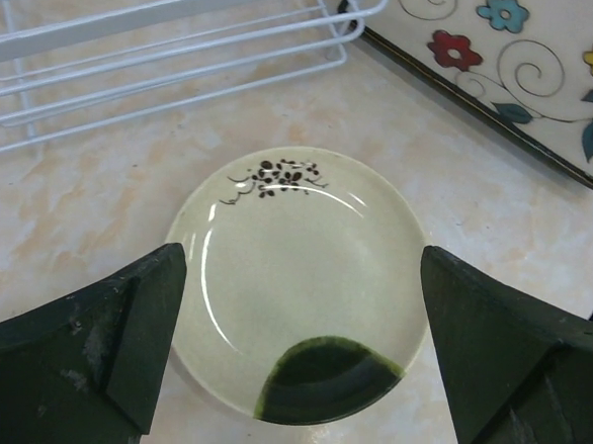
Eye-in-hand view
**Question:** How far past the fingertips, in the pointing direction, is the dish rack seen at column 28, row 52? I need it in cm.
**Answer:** 6.9 centimeters

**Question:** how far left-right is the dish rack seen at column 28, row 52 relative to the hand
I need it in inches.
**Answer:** left 4.1 inches

